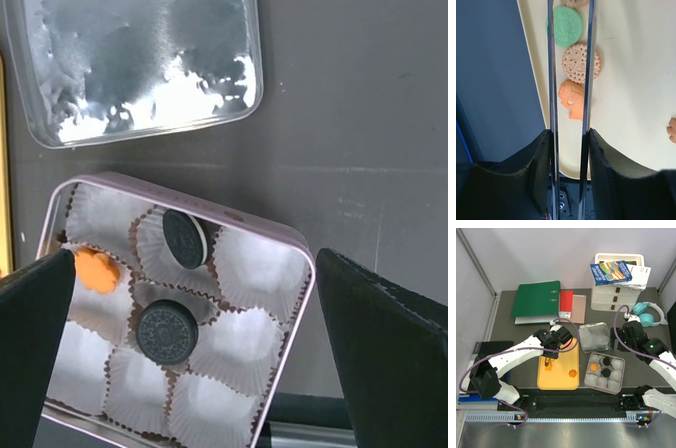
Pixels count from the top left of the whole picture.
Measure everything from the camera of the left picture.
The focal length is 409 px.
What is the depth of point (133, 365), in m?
0.32
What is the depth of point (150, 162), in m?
0.32
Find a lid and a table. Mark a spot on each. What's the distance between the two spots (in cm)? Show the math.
Lid: at (143, 42), depth ≈ 30.5 cm
Table: at (392, 105), depth ≈ 28.4 cm
Gap in the image plane ≈ 18.5 cm
Depth gap = 30.5 − 28.4 = 2.1 cm
Distance = √(gap in the image plane² + depth gap²) = √(18.5² + 2.1²) = 18.6 cm
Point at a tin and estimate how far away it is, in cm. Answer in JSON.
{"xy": [205, 214], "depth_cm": 26.3}
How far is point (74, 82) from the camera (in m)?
0.32
